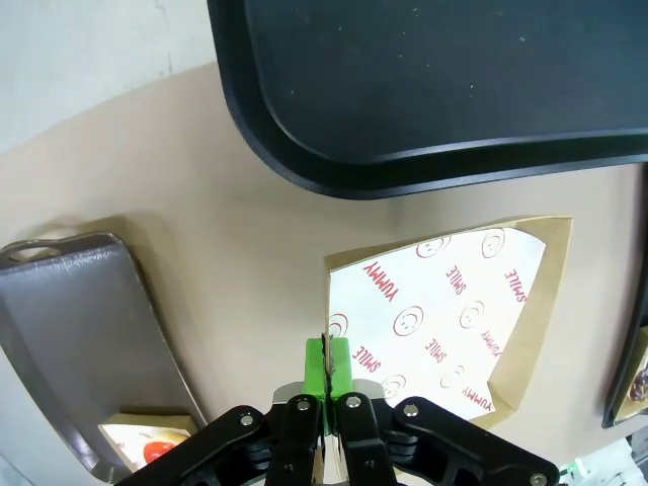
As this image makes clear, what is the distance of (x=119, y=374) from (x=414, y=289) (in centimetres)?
35.3

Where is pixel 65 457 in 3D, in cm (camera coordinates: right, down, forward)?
(-44.7, 36.1, 44.3)

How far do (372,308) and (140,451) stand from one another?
390 millimetres

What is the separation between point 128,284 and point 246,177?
0.508 feet

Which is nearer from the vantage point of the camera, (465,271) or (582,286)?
(465,271)

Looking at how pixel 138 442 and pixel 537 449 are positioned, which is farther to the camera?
pixel 537 449

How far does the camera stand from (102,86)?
25.0cm

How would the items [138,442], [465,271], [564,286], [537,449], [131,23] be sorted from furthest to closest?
1. [537,449]
2. [138,442]
3. [564,286]
4. [131,23]
5. [465,271]

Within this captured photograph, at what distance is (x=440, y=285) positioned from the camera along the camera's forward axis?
0.158m

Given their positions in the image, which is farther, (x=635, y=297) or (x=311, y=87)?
(x=635, y=297)

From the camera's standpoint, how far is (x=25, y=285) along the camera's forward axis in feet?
1.046

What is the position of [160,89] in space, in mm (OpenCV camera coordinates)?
(-129, -125, 252)

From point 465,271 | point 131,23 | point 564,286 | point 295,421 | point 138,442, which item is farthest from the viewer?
point 138,442

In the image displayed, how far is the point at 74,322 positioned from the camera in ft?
1.082

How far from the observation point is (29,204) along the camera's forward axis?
11.30 inches

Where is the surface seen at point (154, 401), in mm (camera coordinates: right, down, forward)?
(-192, 174, 361)

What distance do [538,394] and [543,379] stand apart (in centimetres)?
2.4

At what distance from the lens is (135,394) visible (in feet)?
1.179

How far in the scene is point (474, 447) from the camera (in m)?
0.077

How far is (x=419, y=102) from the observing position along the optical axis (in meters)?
0.249

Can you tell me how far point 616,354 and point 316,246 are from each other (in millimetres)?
390

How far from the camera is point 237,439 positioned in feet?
0.285

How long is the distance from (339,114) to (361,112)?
1.6cm
